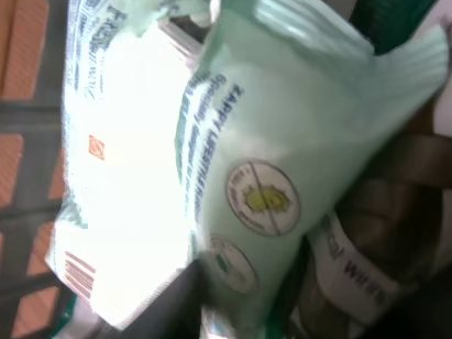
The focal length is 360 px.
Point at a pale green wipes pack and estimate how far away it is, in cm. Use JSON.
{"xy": [297, 104], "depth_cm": 7.1}
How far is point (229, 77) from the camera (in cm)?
7.4
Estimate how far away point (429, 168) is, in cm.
6.7
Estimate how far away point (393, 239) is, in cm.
6.8
